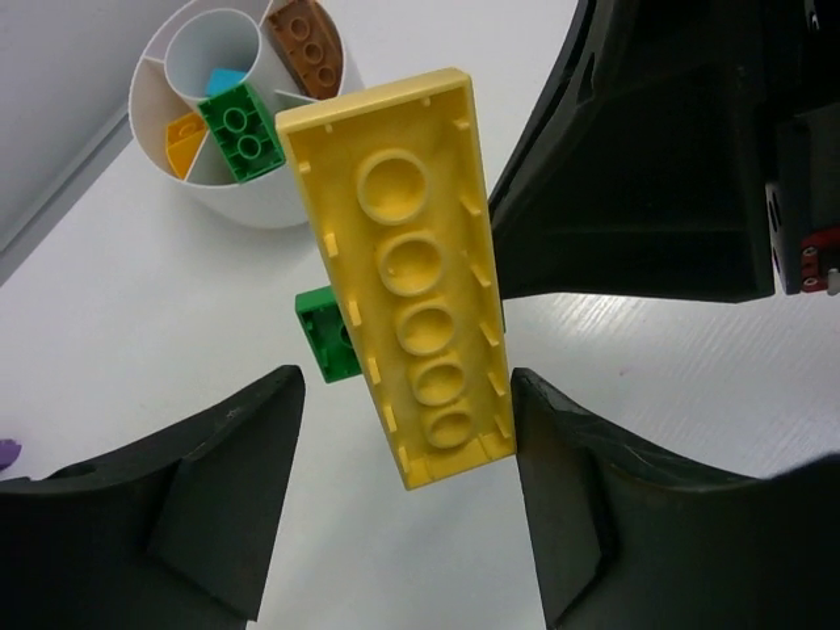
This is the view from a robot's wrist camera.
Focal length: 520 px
If this shot were printed on clear film and looked at from the front, would the purple lego at (9,449) appear on the left or right of the green brick at (238,117)? -> Left
Which way, right or left, is the correct direction to pan the camera to centre the purple lego at (9,449)? -> Left
To put the green brick at (238,117) dead centre, is aiming the camera a bit more to the right the correct fix? -> No
If y grows downward from the top of the photo, does the purple lego at (9,449) have a bigger y than the green brick at (238,117)? -> Yes
Sorting by position in the frame with the lowest in the image listed first, which of the green brick at (238,117) or the purple lego at (9,449) comes first? -> The purple lego
